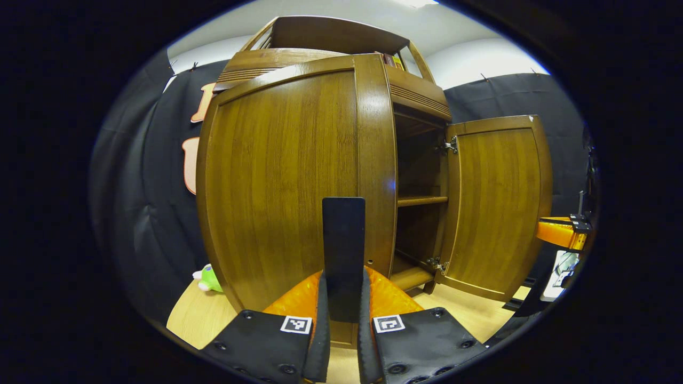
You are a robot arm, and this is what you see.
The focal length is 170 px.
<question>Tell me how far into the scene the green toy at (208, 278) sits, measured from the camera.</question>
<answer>38.5 cm</answer>
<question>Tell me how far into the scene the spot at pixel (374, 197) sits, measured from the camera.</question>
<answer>15.6 cm</answer>
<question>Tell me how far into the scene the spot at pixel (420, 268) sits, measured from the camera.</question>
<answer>42.3 cm</answer>
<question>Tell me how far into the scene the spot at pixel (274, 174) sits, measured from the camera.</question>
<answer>19.3 cm</answer>
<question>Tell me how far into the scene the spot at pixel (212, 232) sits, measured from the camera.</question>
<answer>20.5 cm</answer>
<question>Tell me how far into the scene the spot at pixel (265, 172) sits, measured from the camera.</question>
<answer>19.5 cm</answer>
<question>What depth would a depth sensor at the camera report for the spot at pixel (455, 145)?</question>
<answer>35.1 cm</answer>
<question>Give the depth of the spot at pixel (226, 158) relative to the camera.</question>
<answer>19.9 cm</answer>
